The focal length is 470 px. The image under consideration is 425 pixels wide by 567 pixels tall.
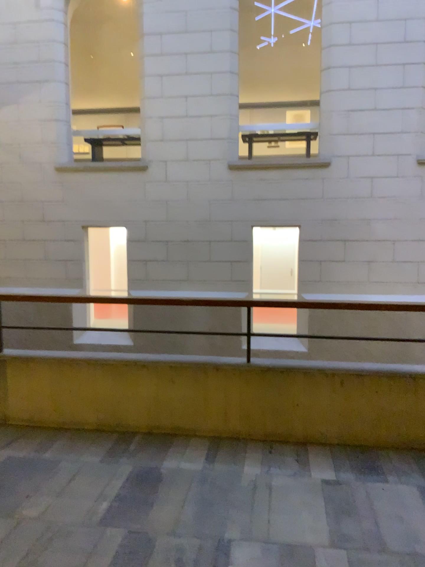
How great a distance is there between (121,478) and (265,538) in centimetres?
91

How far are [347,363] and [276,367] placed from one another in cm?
46

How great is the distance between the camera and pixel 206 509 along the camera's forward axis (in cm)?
235

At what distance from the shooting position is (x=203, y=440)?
3.13 meters

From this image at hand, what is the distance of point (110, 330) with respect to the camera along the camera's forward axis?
341 cm

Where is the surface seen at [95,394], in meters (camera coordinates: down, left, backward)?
(0.83, 0.82, -3.33)

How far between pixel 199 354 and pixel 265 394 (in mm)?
519

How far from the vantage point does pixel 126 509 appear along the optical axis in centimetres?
235

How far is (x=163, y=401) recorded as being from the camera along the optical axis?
3.27 meters

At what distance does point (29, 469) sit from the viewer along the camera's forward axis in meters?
2.74

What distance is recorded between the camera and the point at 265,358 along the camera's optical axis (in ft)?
10.4

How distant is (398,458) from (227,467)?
1049 millimetres

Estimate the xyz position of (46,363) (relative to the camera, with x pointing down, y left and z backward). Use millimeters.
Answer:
(615, 1181, -3379)

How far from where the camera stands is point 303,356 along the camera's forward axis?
316 centimetres

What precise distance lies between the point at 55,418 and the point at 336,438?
196 cm

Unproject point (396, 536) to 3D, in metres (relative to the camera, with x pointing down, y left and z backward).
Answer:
(1.18, -0.85, -2.16)

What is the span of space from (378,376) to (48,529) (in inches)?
82.6

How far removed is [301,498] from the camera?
2.45m
